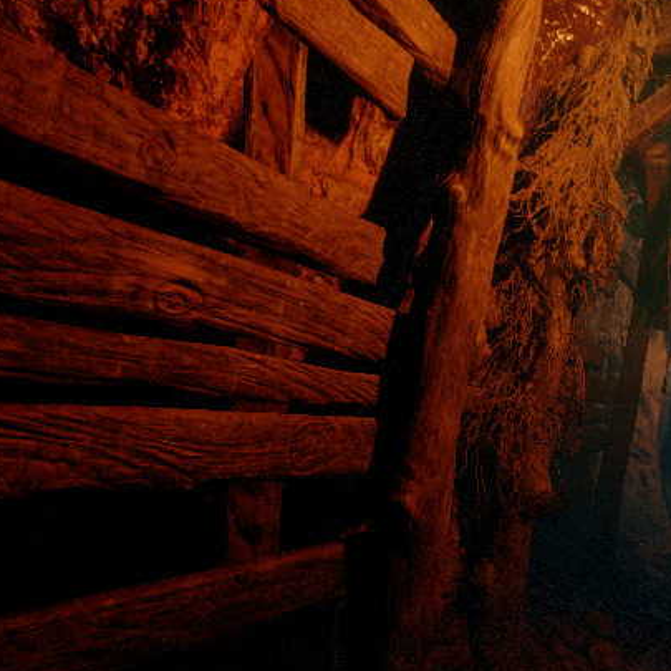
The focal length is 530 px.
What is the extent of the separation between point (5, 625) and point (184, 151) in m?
1.27

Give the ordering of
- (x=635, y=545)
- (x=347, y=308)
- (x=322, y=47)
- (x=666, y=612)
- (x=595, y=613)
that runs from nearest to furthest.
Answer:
(x=322, y=47) < (x=347, y=308) < (x=595, y=613) < (x=666, y=612) < (x=635, y=545)

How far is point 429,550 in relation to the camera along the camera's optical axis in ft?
7.34

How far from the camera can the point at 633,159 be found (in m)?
4.23

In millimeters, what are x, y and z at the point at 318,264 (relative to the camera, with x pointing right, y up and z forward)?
(-49, 256, 1940)

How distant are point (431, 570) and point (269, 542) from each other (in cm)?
75

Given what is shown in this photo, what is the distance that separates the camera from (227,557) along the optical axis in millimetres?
1918

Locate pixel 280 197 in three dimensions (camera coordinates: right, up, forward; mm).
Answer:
(-169, 451, 1782)

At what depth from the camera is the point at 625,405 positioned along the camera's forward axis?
5084 mm

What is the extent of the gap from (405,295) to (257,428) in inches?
51.5

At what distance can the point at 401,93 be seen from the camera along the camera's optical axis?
2.17 metres

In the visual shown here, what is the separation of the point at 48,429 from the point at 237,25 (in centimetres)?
126

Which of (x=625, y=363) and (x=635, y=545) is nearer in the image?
(x=625, y=363)

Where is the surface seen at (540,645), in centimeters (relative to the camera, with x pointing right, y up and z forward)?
(146, -218, 356)

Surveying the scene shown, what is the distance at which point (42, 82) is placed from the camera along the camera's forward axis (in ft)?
4.15

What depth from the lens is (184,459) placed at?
165cm

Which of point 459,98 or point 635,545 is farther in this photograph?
point 635,545

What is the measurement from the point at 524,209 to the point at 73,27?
255 cm

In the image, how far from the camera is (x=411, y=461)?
2213 mm

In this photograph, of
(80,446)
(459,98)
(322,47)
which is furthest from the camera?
(459,98)

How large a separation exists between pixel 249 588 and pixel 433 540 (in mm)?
813

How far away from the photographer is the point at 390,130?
98.3 inches

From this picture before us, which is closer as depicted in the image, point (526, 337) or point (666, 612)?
point (526, 337)
